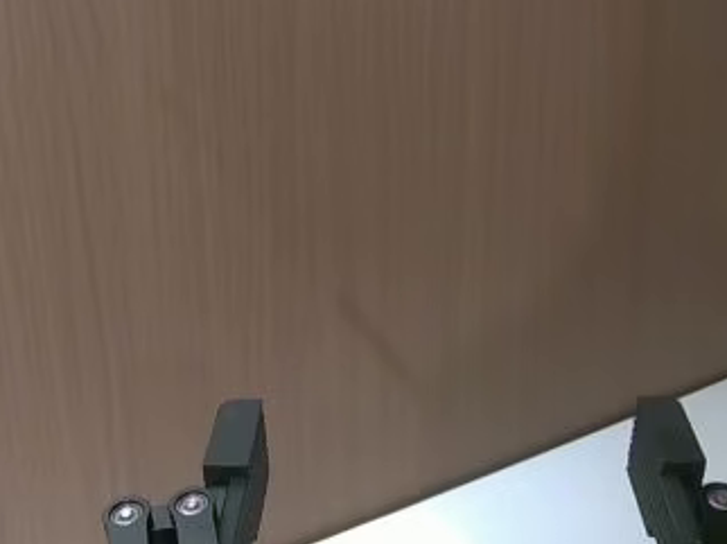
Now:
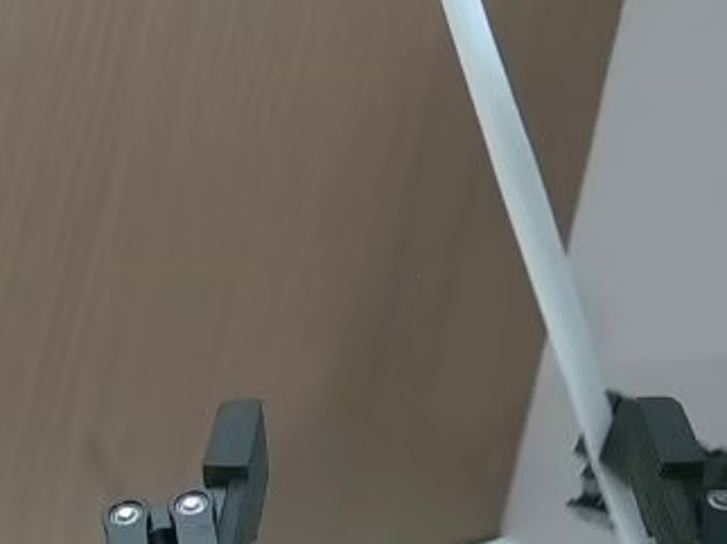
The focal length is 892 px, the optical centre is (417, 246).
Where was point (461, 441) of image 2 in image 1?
out of view
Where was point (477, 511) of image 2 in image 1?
out of view
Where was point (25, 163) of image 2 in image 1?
[201, 21]
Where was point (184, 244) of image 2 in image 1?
[394, 76]
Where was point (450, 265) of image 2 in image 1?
[715, 41]
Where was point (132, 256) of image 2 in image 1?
[339, 99]
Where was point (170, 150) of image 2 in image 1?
out of view
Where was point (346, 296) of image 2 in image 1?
[594, 100]
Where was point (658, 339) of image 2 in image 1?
out of view
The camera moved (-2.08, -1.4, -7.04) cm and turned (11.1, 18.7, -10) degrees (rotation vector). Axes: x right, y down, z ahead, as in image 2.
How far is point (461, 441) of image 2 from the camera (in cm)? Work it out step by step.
In image 1: out of view, so can't triangulate
Estimated depth: about 87.5 cm
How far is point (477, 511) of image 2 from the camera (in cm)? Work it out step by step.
In image 1: out of view, so can't triangulate
Estimated depth: about 93.2 cm
